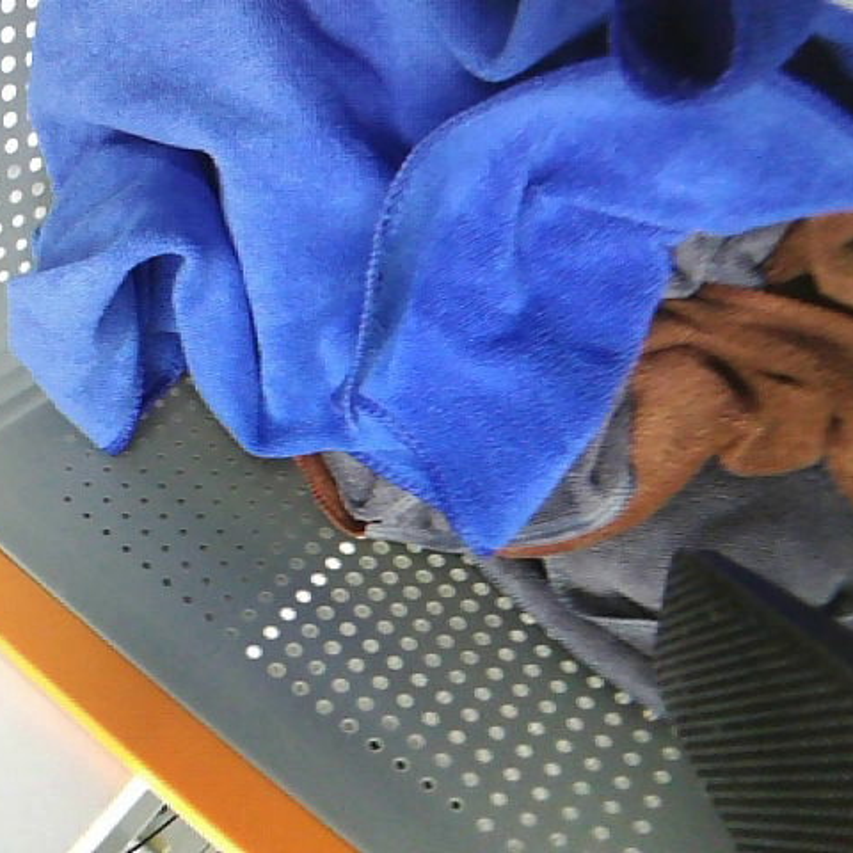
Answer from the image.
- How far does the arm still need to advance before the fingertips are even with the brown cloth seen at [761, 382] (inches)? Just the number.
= 5.3
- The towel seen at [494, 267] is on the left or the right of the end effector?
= right
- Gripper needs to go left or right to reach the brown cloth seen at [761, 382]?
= right
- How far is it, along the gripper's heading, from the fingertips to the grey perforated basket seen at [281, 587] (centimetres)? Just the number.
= 18.2
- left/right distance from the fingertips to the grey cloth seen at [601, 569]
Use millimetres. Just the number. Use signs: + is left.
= -99
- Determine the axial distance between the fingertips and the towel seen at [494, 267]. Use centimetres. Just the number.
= 16.6
